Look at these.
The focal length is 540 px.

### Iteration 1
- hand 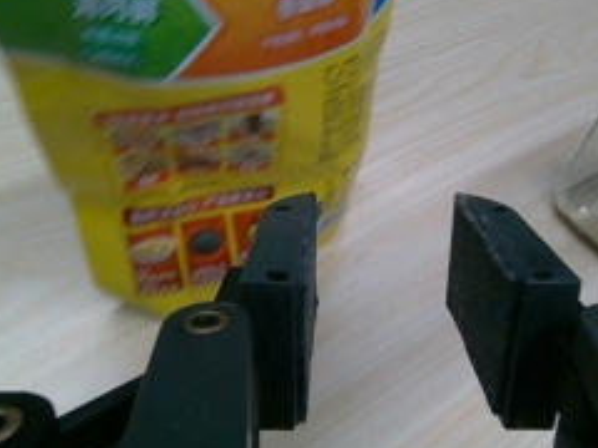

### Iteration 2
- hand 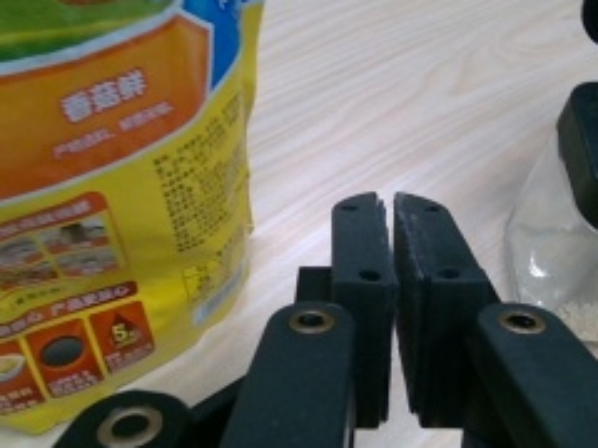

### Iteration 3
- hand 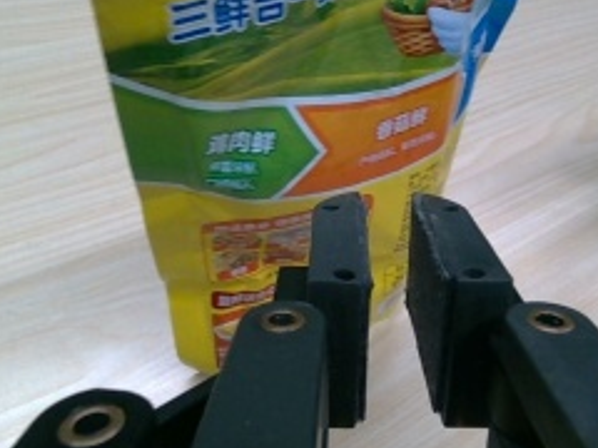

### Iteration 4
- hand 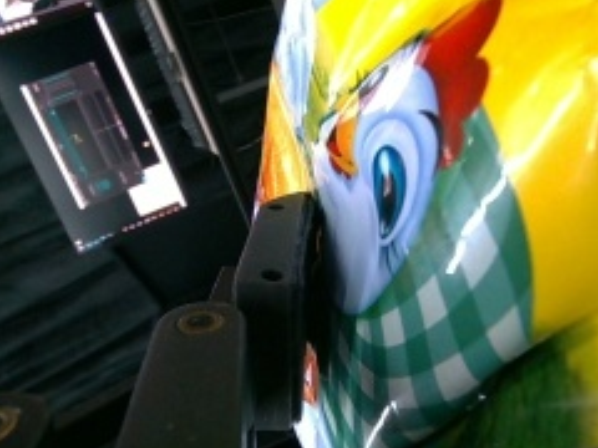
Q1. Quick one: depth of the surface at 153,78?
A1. around 208.5 centimetres

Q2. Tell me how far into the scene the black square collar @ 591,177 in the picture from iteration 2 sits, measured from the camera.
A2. around 17.2 centimetres

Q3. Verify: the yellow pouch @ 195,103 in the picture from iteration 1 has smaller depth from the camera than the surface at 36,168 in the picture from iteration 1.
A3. yes

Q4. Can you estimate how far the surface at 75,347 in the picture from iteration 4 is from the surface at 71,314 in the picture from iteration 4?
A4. around 15.2 centimetres

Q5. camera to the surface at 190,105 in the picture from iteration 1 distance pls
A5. around 15.0 centimetres

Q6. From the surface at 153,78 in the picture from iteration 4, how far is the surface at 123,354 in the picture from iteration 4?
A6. around 125.4 centimetres

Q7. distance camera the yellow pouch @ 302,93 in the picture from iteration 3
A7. around 13.5 centimetres

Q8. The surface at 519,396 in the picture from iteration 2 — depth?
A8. around 5.8 centimetres

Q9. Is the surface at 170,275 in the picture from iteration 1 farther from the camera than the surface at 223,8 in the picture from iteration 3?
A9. yes

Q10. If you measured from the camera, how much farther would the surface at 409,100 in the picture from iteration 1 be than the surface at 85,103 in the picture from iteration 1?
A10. around 18.3 centimetres

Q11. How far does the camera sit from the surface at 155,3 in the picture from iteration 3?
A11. around 10.0 centimetres

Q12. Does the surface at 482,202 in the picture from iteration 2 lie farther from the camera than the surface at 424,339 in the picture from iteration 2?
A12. yes

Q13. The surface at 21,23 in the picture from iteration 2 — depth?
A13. around 10.7 centimetres

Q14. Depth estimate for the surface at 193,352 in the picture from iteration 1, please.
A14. around 6.9 centimetres

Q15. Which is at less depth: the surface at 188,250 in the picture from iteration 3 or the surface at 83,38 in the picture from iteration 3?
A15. the surface at 188,250 in the picture from iteration 3

